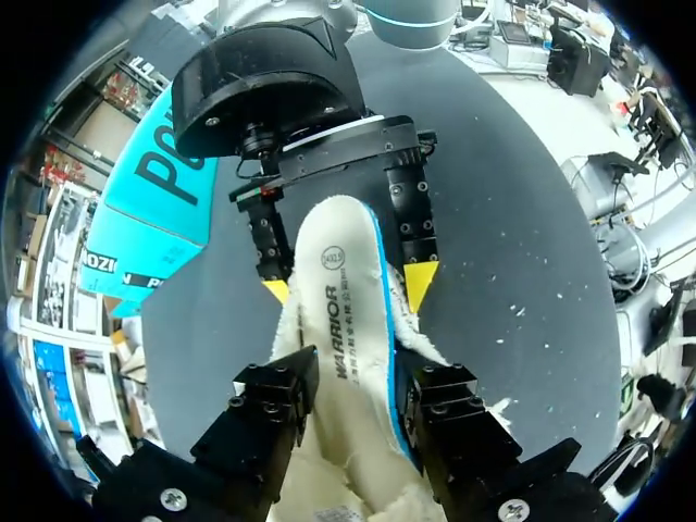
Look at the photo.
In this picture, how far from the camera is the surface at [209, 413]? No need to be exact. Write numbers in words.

Twenty centimetres.

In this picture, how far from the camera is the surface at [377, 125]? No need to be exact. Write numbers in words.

Ten centimetres.

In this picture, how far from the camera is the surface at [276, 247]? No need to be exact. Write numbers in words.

Fifteen centimetres.

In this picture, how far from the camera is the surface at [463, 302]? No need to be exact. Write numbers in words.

Fourteen centimetres.

